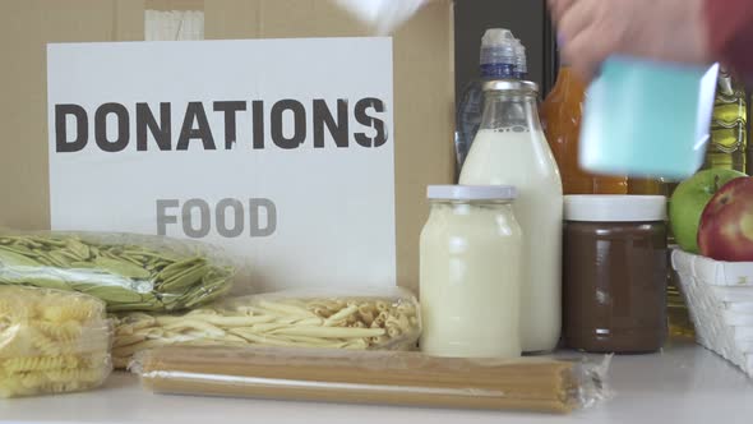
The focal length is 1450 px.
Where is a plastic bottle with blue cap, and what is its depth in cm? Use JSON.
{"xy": [490, 69], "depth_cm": 96.8}
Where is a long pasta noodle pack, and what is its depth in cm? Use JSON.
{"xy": [373, 377], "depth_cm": 82.2}
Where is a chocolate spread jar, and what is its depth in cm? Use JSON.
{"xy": [615, 273], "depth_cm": 94.5}
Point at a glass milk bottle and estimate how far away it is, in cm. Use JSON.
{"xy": [535, 203], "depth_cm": 94.5}
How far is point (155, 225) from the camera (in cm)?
99.2
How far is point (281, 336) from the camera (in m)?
0.900
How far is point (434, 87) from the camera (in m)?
0.988
